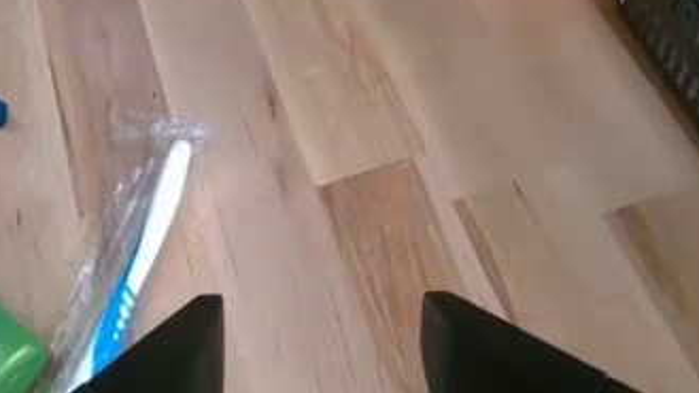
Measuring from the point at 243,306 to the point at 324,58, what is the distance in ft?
0.361

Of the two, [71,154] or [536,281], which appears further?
[71,154]

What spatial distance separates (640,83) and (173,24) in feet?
0.627

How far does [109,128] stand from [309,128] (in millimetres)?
81

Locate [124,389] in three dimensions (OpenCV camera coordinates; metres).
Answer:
(-0.023, 0.020, 0.069)

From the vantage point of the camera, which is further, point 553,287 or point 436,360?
point 553,287

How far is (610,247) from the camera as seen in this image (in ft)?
0.807

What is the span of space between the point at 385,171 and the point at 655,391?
0.371 ft

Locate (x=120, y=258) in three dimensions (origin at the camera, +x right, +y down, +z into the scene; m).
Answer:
(-0.082, 0.022, 0.237)

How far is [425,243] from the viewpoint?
246 millimetres

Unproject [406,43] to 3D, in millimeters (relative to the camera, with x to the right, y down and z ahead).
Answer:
(23, -63, 287)

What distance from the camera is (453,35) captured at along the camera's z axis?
0.949 ft

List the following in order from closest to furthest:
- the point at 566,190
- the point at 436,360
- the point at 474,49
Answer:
the point at 436,360 < the point at 566,190 < the point at 474,49

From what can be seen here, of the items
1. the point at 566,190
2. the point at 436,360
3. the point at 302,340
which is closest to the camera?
the point at 436,360

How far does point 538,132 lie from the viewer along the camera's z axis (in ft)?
0.878

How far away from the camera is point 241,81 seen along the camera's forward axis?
27.9cm

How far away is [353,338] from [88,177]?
120 mm

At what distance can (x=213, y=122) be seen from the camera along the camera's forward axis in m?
0.270

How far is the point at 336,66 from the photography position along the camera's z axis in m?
0.282

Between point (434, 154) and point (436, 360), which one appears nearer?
point (436, 360)

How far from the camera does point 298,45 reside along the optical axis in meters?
0.287

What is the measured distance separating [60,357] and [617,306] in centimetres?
18.6

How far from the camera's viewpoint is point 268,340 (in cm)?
22.9
